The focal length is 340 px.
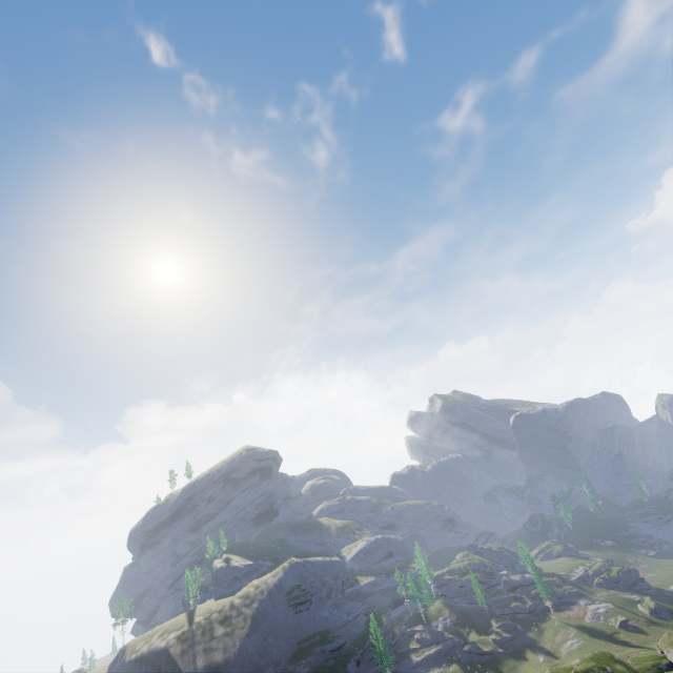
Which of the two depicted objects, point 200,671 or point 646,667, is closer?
point 646,667

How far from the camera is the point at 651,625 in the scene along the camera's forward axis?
251 ft

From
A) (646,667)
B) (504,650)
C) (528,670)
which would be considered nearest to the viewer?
(646,667)

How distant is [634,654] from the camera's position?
6544 centimetres

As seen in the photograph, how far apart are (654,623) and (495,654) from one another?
120 ft

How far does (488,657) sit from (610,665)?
51160 mm

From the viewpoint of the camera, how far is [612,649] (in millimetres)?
69750

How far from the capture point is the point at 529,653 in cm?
7738

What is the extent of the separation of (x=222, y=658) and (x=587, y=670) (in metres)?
74.4

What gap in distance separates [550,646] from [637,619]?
72.3 ft

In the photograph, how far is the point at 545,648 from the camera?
7688 centimetres

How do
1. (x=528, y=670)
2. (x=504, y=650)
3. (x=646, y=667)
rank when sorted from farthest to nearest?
(x=504, y=650) → (x=528, y=670) → (x=646, y=667)

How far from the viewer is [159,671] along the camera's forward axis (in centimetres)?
7762

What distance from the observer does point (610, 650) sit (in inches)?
2739

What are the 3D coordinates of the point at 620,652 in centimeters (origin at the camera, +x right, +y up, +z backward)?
(5727, -6362, -6775)

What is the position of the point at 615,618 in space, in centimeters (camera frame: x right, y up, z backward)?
(6477, -6550, -7806)

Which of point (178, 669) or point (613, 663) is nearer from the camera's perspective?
point (613, 663)

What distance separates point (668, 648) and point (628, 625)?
4827 cm

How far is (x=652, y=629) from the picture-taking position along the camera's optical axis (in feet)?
246

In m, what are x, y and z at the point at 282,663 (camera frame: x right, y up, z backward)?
(-12.80, -77.20, -79.56)

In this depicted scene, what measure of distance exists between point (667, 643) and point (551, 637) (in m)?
46.8

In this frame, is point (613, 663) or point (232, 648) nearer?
point (613, 663)

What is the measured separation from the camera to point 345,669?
252 ft
